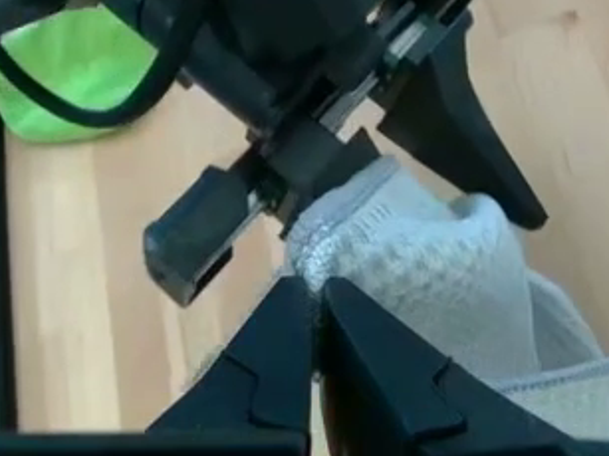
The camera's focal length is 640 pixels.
1. how far between pixel [38, 266] and pixel [112, 423]
[a] 10.2 cm
[b] 32.8 cm
[c] 15.0 cm
[d] 22.2 cm
c
2. Tell me how much more distant pixel [112, 423] is than pixel [445, 102].
[a] 24.1 cm
[b] 44.0 cm
a
3. What distance is pixel [223, 141] from the camera at?
[a] 34.0 cm
[b] 48.8 cm
[c] 23.7 cm
b
4. Pixel [211, 16] is how far from the camera?
[a] 20.7 cm
[b] 10.4 cm
a
5. Order pixel [32, 46] and pixel [582, 90] by distance to the camera: which is closest?
[a] pixel [32, 46]
[b] pixel [582, 90]
b
6. Calculate the distance from pixel [211, 16] to pixel [32, 46].
[a] 42.8 cm
[b] 75.3 cm
[c] 132.5 cm
[d] 233.3 cm
a
7. Along the viewing direction, how far away is pixel [38, 266]?
[a] 29.9 cm
[b] 16.9 cm
[c] 53.0 cm
c
